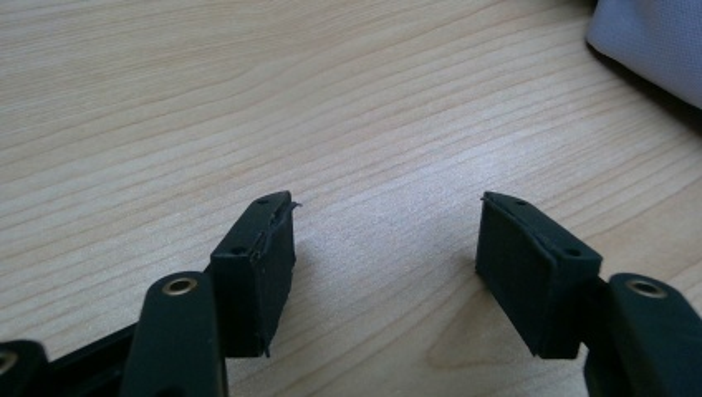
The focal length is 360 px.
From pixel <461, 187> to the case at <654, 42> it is 94 mm.
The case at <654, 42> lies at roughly 133 mm from the camera.
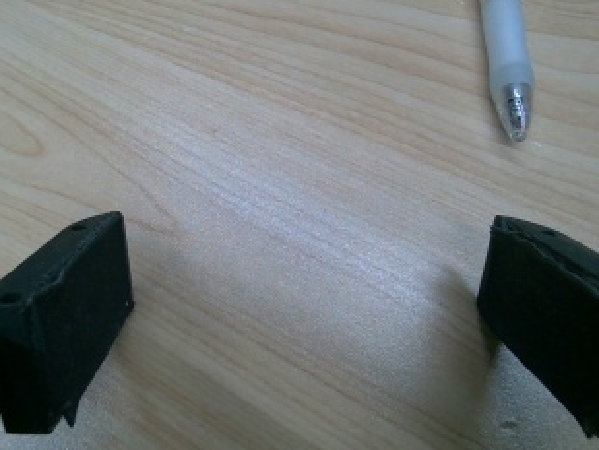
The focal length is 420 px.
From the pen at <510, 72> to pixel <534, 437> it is 95 mm.
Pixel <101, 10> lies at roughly 141 mm from the camera.
